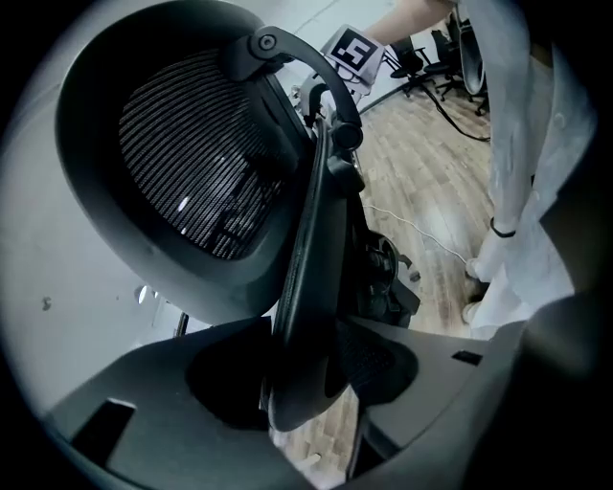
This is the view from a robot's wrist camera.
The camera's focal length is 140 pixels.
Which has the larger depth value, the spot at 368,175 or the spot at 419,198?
the spot at 368,175
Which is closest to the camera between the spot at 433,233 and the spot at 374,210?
the spot at 433,233
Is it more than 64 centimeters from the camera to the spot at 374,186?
yep
